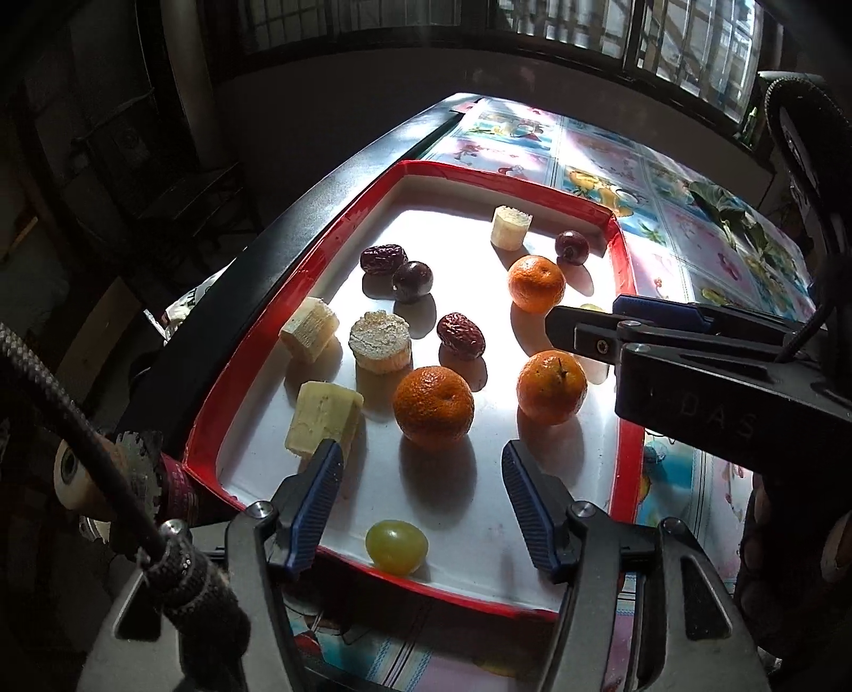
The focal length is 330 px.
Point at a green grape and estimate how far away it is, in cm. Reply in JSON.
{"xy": [396, 546], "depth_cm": 11.7}
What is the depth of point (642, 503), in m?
0.138
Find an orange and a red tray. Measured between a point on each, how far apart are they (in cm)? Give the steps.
Orange: at (433, 404), depth ≈ 13.5 cm
Red tray: at (620, 277), depth ≈ 20.0 cm
Difference in the image plane ≈ 15.8 cm
Depth difference = 20.0 - 13.5 = 6.5 cm
Total distance = sqrt(difference in the image plane^2 + depth difference^2) = sqrt(15.8^2 + 6.5^2) = 17.1 cm
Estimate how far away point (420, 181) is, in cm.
27.2
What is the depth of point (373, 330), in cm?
16.8
